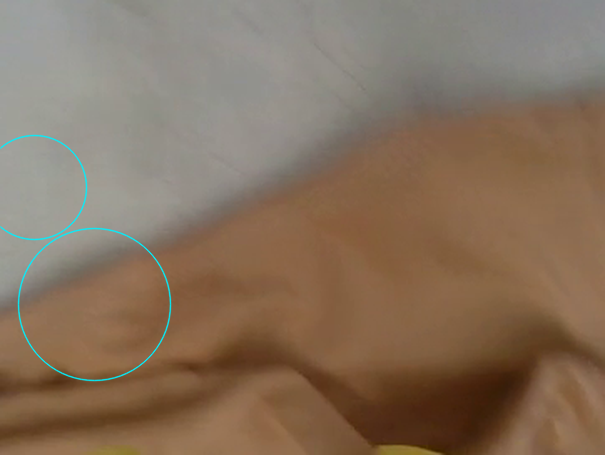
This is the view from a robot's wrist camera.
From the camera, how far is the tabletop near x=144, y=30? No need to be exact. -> 16 cm
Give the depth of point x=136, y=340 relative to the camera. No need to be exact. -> 17 cm
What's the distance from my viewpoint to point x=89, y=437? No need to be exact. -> 17 cm
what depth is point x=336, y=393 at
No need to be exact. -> 19 cm
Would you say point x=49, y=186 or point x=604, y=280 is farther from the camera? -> Point x=604, y=280
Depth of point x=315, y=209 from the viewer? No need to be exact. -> 18 cm
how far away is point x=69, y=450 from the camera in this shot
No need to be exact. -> 17 cm
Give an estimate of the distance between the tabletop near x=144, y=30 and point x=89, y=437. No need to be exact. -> 11 cm
